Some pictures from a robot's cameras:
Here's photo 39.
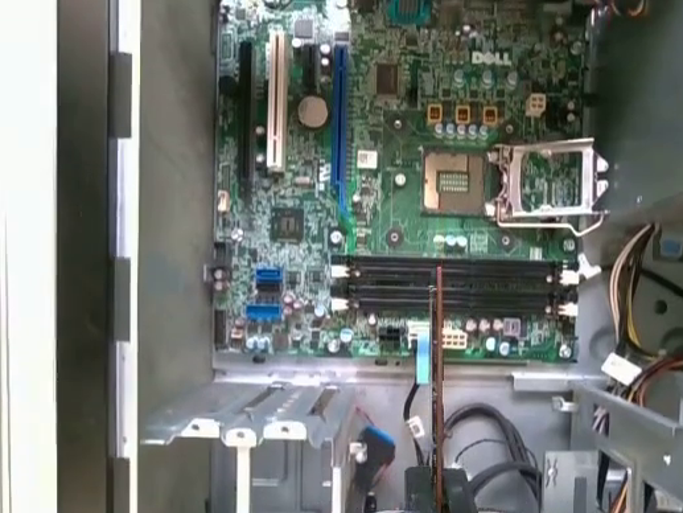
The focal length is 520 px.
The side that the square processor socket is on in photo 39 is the right.
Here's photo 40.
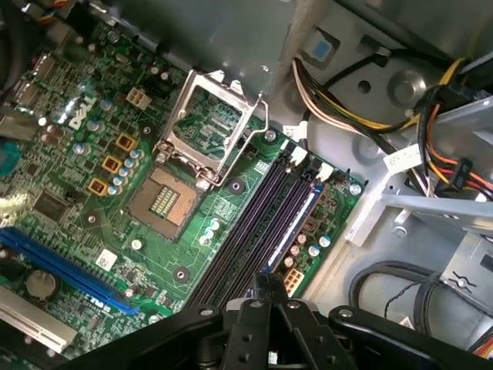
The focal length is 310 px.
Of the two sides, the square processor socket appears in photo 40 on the left.
